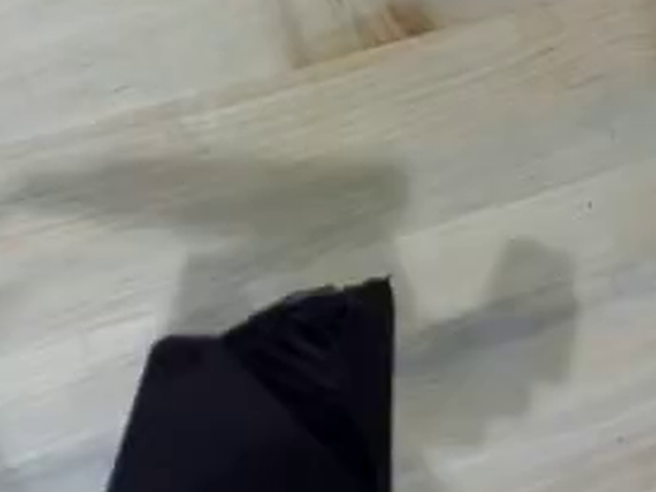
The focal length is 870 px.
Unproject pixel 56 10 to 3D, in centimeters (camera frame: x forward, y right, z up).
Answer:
(40.3, -12.2, 10.6)

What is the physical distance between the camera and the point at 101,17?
0.405m

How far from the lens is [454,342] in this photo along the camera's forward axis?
0.428m

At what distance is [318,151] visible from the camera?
418mm

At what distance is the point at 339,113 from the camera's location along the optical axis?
1.375ft

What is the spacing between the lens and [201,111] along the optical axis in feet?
1.350

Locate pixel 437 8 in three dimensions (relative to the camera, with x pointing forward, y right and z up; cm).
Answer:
(42.4, 5.4, 11.7)

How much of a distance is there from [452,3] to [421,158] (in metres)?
0.079

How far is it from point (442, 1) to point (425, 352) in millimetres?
173

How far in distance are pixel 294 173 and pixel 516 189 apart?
0.111 meters

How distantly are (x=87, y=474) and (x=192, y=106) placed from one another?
0.175m

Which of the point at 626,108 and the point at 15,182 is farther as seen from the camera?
the point at 626,108

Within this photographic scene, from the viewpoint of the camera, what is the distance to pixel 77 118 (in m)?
0.405

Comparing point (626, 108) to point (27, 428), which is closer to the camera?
point (27, 428)

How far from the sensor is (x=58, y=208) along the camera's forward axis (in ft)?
1.326

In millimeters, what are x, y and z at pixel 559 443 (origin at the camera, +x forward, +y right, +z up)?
(435, 118, -100)

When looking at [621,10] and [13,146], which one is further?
[621,10]

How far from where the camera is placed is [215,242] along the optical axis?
0.413m

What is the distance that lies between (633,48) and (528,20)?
5.8 cm

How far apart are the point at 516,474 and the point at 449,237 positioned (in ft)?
0.406

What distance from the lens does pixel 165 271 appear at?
411mm
